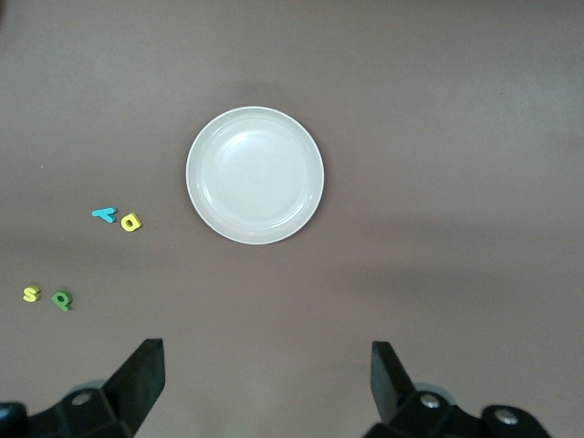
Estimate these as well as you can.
Q1. What's the range from the camera to the spot at x=481, y=143 in metres? Roughly is fine.
A1. 0.52 m

Q2. how far away is the spot at x=162, y=412 from the camera in this shot
Answer in metres. Roughly is fine.
A2. 0.63 m

Q3. From the camera, how far is the spot at x=557, y=182 in metres? Roughly is fine.
A3. 0.53 m

Q4. Is the spot at x=123, y=348 farther from the camera than the spot at x=315, y=119, or is it the other way around?
A4. the spot at x=123, y=348

Q5. How far does the camera sit from the spot at x=93, y=234 in metres? Roughly is fine.
A5. 0.55 m

Q6. What's the distance to the spot at x=229, y=249 from the camera position in metres? Roughly is fine.
A6. 0.56 m

